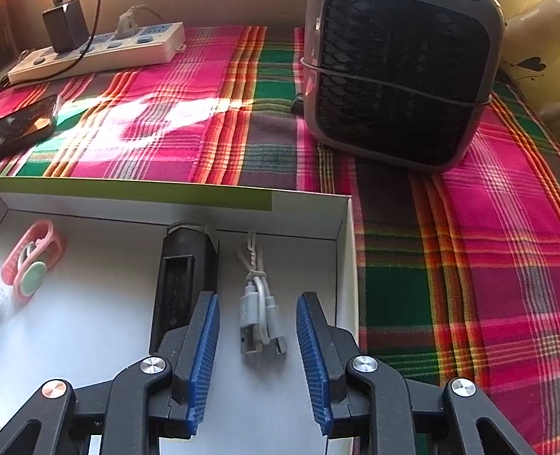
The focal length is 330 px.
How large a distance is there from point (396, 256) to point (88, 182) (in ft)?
0.577

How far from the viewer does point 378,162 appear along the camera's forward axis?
0.217m

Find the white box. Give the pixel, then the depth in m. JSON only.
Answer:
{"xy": [127, 202], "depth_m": 0.169}

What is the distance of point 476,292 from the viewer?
16.3cm

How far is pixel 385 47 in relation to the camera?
0.502 ft

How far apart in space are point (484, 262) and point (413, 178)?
7.5cm

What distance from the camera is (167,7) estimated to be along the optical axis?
395 mm

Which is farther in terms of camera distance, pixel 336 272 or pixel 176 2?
pixel 176 2

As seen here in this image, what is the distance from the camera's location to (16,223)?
18.1 centimetres

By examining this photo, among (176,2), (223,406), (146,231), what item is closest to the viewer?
(223,406)

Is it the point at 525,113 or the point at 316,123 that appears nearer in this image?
the point at 316,123

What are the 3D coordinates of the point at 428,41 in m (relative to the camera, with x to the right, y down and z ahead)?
(0.080, -0.096, 0.141)

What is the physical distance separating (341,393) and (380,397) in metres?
0.011

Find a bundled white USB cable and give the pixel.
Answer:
(261, 315)

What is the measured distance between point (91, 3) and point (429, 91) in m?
0.529

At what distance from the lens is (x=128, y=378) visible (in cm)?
6.9

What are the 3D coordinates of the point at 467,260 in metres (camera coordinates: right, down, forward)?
(0.112, 0.020, 0.175)

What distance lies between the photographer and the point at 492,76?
14.6 cm

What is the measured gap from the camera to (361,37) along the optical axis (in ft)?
0.506
